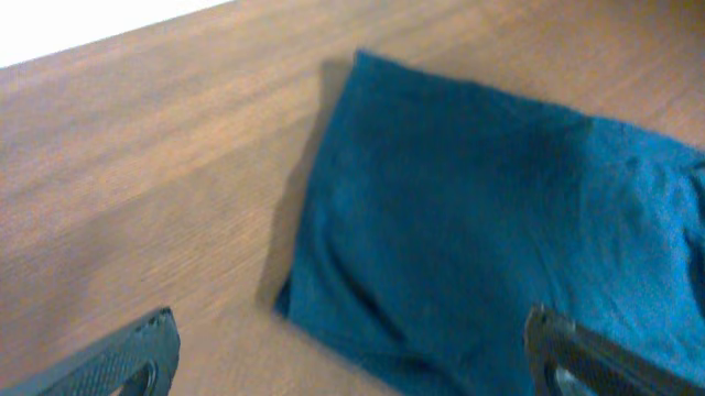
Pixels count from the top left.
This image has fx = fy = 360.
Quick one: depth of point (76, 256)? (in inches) 9.2 inches
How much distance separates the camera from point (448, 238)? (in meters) 0.282 meters
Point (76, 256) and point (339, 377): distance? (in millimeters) 191 millimeters
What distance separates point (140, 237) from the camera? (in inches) 9.7 inches
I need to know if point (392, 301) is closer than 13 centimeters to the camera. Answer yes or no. no
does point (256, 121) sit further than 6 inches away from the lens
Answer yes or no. yes
